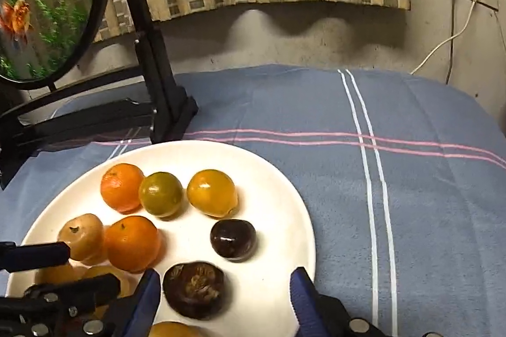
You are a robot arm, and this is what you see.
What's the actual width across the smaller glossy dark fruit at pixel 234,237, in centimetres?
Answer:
3.1 centimetres
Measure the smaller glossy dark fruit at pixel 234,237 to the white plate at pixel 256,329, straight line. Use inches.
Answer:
2.5 inches
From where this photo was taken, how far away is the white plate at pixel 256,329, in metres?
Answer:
0.149 metres
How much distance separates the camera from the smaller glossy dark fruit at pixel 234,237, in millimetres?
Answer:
182 millimetres
